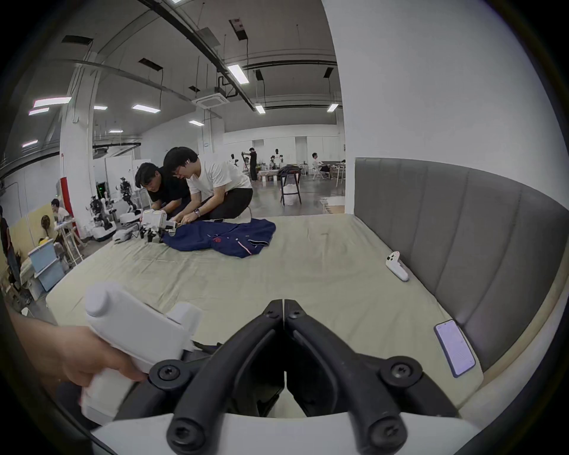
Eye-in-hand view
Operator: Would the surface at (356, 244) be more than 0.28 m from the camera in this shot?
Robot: yes
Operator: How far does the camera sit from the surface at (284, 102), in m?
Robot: It's about 6.873 m away.
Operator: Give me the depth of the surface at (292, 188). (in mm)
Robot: Around 3171 mm.
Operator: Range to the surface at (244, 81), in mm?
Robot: The camera is 3538 mm from the surface at (244, 81).
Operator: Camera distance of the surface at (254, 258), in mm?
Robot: I'd say 654 mm.
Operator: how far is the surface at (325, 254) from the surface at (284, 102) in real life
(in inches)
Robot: Straight line: 350.4 in.
